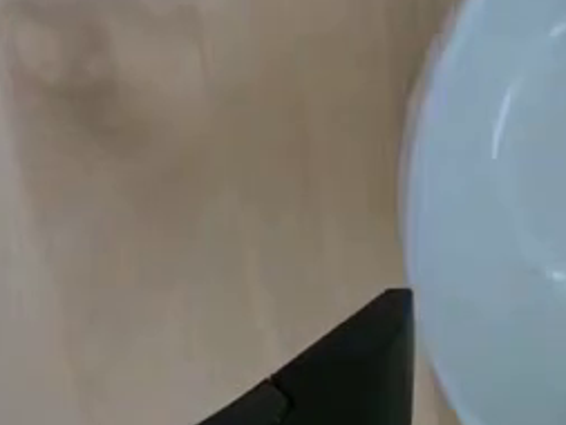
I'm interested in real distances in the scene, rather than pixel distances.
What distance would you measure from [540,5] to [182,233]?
0.359 ft

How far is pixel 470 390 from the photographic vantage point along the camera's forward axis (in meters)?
0.147

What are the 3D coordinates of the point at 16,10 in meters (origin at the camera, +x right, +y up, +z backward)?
(-0.060, 0.047, -0.182)

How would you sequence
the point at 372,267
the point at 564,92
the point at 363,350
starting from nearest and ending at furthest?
the point at 363,350 → the point at 564,92 → the point at 372,267

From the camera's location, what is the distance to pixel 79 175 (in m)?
0.193

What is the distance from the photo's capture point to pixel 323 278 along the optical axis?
20.7 centimetres

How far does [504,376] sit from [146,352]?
9.6 cm

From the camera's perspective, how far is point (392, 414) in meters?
0.082

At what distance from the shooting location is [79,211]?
0.195 m

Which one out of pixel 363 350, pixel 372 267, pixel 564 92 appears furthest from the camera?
pixel 372 267

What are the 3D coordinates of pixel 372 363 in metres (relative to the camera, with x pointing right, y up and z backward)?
(0.010, -0.016, -0.077)

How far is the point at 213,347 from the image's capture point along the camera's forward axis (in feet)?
0.684

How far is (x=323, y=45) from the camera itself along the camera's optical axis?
19.1 cm

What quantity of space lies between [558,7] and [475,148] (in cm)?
4.2

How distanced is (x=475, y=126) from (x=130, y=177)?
8.8 centimetres

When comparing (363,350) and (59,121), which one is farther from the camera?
(59,121)

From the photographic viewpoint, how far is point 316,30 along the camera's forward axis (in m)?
0.190

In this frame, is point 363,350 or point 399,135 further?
point 399,135

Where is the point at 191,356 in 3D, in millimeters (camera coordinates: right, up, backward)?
(-24, -39, -208)

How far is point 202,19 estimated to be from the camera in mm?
187

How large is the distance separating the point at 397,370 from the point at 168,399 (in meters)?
0.139

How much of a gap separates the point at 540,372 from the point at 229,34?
115mm

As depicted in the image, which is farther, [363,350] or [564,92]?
[564,92]
